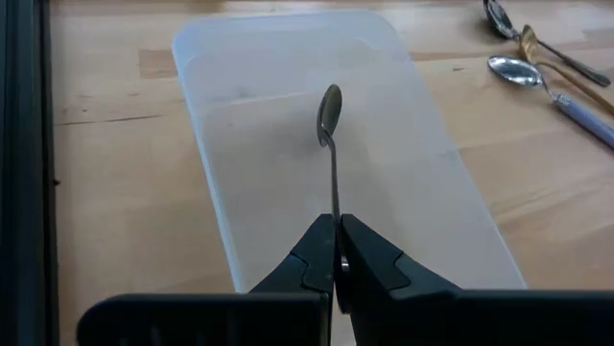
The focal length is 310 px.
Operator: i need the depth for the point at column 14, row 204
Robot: 15.2 centimeters.
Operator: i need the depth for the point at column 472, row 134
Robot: 26.1 centimeters.
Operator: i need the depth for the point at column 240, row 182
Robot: 19.8 centimeters.
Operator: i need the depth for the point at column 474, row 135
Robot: 26.1 centimeters.
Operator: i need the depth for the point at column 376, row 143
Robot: 23.4 centimeters.
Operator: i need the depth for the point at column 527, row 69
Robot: 29.4 centimeters.
